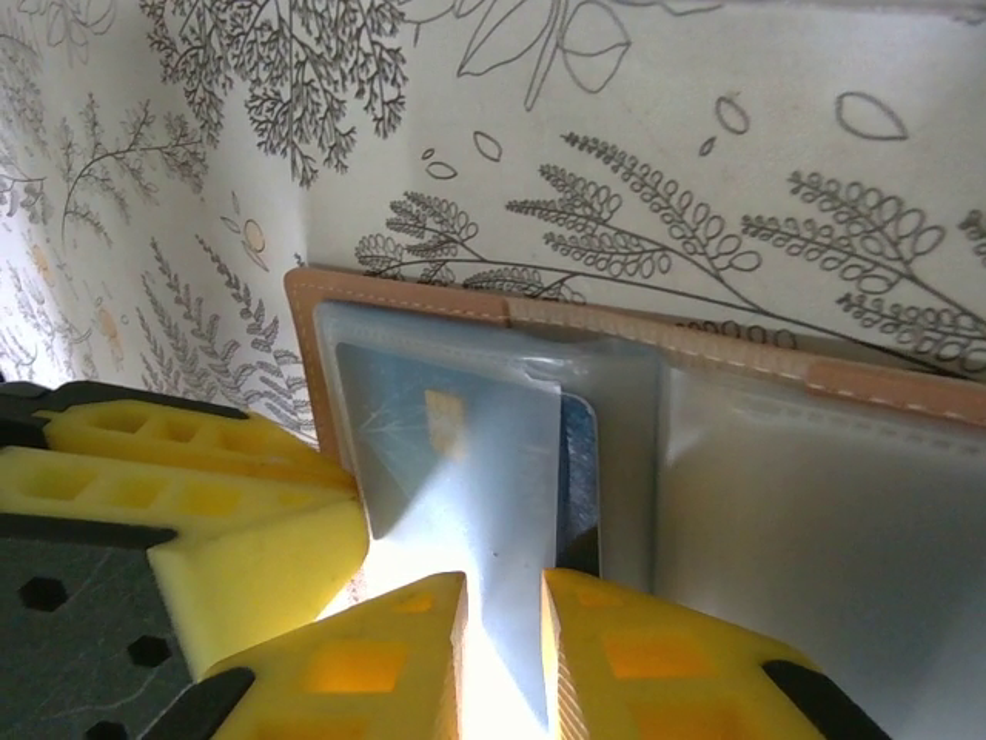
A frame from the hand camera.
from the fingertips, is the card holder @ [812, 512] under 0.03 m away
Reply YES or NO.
NO

